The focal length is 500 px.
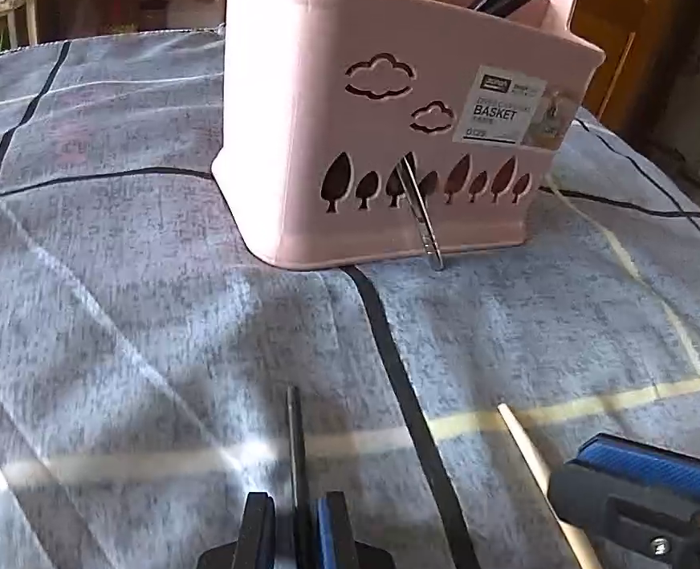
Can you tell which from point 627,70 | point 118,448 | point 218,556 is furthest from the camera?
point 627,70

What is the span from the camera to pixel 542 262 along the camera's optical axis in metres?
0.23

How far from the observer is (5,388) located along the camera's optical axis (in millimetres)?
123

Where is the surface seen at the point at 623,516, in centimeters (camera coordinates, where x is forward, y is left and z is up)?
(10.3, -7.3, -5.5)

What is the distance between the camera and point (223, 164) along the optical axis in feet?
0.75

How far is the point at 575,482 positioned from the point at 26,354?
0.17 meters

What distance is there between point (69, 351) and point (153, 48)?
0.34m

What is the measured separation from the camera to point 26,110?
0.27m

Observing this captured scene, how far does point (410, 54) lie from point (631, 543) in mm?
158

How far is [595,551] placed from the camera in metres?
0.12

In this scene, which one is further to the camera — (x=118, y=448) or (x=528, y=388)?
(x=528, y=388)

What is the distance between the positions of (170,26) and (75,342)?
4.602ft

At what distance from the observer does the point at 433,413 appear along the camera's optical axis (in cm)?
15.2

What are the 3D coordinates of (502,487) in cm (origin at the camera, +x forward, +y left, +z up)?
(13.6, -4.8, -5.9)

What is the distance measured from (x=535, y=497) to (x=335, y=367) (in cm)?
7.7

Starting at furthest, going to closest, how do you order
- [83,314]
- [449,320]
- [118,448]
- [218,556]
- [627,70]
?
1. [627,70]
2. [449,320]
3. [83,314]
4. [118,448]
5. [218,556]

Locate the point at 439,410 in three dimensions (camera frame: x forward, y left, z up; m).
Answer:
(0.153, -0.029, -0.039)

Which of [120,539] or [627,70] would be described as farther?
[627,70]

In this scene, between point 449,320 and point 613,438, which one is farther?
point 449,320

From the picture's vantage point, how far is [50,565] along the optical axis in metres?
0.09

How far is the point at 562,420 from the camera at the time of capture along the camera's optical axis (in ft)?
0.53

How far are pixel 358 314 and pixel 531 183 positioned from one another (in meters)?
0.12

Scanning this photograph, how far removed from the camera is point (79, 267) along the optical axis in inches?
6.56
